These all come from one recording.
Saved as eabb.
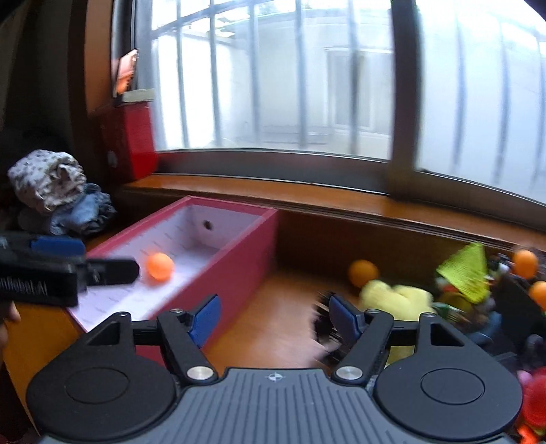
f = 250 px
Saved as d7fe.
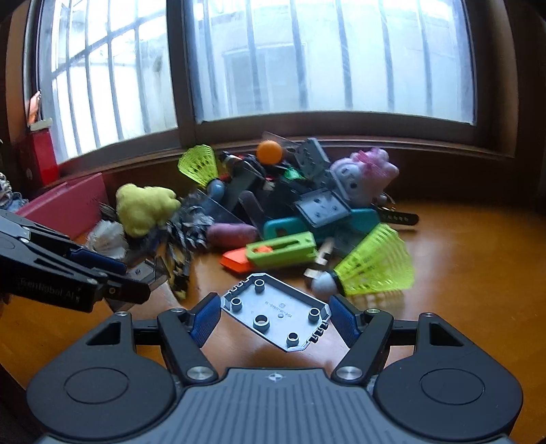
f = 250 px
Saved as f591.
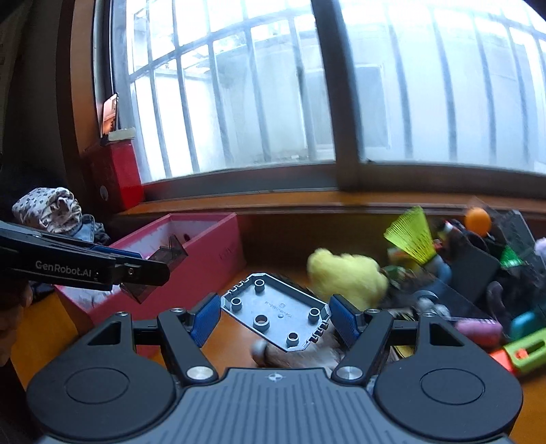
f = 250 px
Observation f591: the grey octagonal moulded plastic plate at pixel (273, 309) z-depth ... 6 in
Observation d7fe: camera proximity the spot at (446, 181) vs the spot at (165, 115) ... The spot at (446, 181)
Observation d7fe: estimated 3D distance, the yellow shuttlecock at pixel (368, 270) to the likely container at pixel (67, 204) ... 20 in
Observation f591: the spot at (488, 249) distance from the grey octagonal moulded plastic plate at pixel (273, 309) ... 11 in
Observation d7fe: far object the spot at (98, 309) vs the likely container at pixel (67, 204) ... The likely container at pixel (67, 204)
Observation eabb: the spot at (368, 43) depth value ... 15 in
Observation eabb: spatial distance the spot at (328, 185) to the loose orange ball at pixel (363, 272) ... 7 in
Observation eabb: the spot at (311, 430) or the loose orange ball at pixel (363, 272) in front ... The spot at (311, 430)
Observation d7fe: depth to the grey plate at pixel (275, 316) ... 6 in
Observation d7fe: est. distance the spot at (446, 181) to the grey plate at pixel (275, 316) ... 16 in
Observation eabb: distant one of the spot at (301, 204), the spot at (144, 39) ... The spot at (144, 39)
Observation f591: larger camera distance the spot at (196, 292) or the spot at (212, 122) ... The spot at (212, 122)
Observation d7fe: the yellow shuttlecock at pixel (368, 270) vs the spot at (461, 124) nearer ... The yellow shuttlecock at pixel (368, 270)
